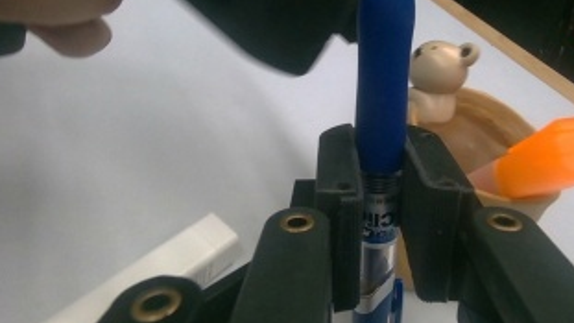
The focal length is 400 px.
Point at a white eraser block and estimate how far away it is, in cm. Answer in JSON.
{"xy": [194, 257], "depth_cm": 16.1}
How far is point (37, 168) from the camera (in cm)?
19.7
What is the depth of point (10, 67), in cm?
24.6
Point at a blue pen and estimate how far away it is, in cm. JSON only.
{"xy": [384, 21], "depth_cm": 8.3}
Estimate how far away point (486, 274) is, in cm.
6.2
